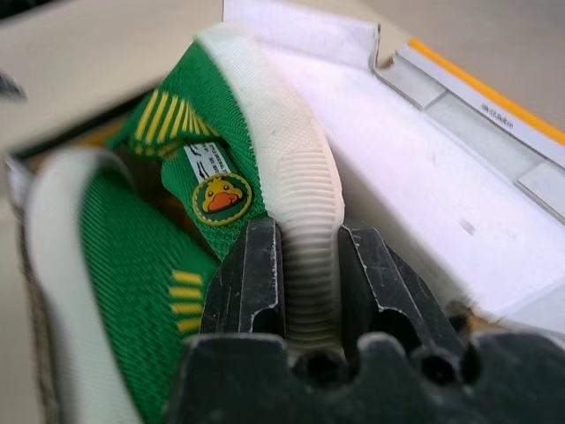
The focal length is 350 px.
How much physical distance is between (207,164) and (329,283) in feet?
0.230

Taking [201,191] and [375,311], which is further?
[201,191]

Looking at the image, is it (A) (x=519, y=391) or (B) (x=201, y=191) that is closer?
(A) (x=519, y=391)

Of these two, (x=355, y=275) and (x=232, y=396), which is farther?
(x=355, y=275)

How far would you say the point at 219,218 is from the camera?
0.115 metres

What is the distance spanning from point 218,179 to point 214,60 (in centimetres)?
4.8

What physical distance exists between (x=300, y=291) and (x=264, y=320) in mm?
25

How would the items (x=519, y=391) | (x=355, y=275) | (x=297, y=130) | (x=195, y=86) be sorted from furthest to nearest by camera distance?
(x=195, y=86)
(x=297, y=130)
(x=355, y=275)
(x=519, y=391)

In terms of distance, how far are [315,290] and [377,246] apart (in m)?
0.019

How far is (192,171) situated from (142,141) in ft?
0.123

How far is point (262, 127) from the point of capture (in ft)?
0.351

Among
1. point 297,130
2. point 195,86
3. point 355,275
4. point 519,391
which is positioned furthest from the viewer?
point 195,86

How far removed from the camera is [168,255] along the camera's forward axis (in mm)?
120

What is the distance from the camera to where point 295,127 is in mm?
105

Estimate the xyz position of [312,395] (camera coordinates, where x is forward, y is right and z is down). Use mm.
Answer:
(52, 5, 28)

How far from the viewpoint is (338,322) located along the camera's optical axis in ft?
0.275

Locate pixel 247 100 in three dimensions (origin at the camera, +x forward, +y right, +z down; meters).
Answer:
(0.115, -0.010, -0.037)

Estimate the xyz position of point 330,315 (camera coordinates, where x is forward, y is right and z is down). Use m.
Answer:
(0.084, 0.013, 0.025)

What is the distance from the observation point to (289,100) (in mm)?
114

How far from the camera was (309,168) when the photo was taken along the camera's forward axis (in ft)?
0.309

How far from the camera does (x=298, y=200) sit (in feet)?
0.292

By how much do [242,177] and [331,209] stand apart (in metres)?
0.044

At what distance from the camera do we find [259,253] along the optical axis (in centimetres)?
7.3
